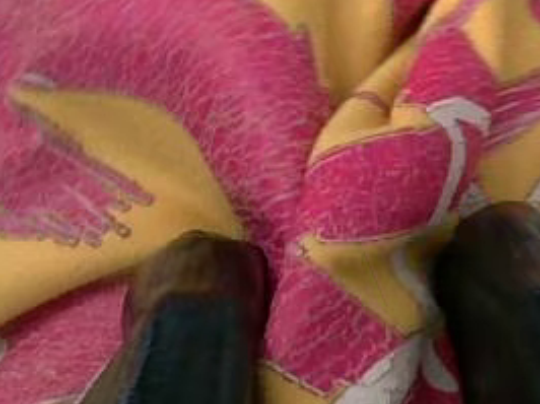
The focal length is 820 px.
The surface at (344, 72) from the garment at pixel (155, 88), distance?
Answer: 0.9 inches
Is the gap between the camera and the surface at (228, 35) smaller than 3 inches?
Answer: no
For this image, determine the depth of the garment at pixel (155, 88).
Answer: 4.0 inches
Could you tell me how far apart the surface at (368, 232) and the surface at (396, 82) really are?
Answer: 0.9 inches
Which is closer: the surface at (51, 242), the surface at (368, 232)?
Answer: the surface at (368, 232)
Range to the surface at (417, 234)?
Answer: 3.3 inches
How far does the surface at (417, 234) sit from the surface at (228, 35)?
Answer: 1.3 inches
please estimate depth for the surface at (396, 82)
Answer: 3.7 inches
